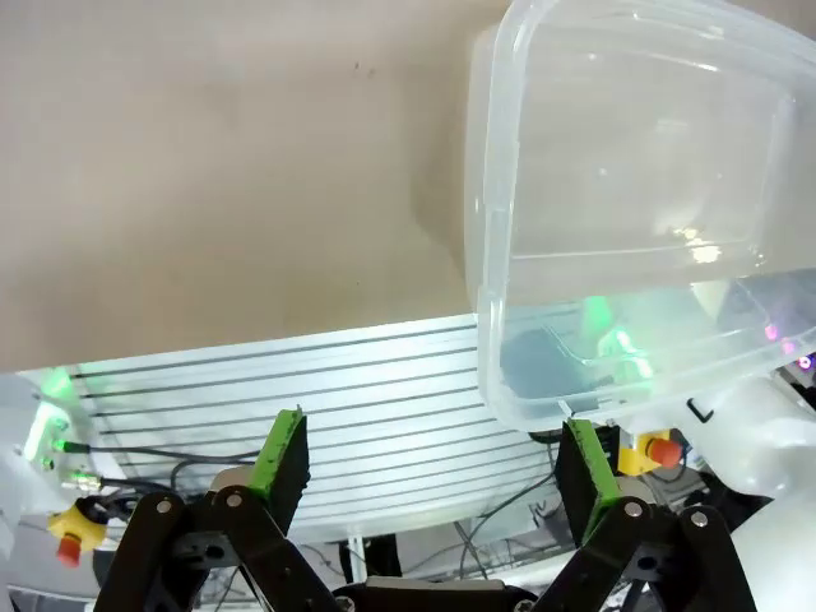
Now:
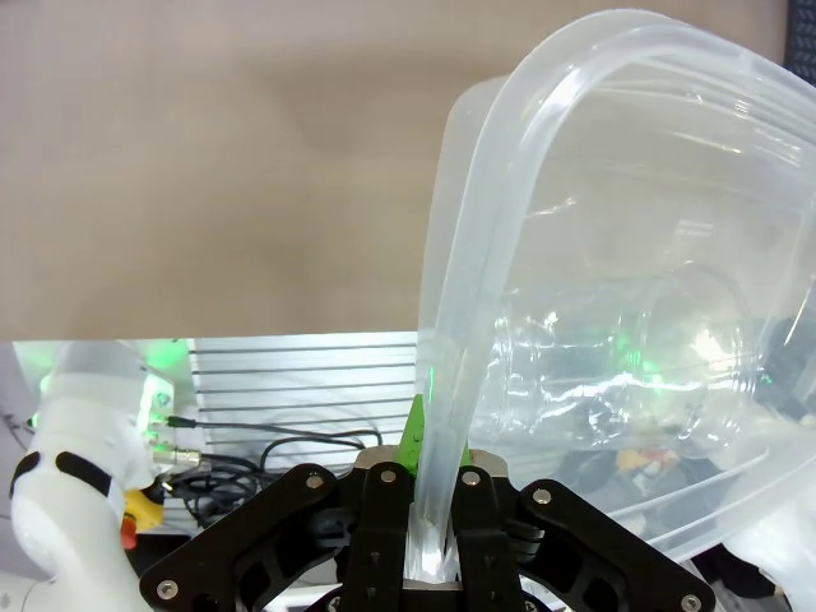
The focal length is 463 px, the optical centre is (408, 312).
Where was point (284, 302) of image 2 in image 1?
[42, 332]
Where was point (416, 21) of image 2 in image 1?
out of view
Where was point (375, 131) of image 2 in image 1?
[48, 122]
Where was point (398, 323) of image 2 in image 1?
[163, 342]
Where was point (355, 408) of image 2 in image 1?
[258, 425]
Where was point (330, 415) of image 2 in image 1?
[233, 433]
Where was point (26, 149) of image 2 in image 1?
out of view
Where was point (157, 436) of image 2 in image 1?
[56, 463]
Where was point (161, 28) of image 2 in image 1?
out of view
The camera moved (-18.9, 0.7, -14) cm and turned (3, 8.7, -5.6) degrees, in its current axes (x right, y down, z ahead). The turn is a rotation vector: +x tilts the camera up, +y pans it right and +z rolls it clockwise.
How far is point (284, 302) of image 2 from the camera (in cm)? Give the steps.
Match in image 1: (42, 332)
Lens distortion: too large to triangulate
Depth by eye ≈ 34.3 cm
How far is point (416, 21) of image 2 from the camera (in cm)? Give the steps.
Match in image 1: out of view, so can't triangulate
Depth by eye ≈ 26.2 cm
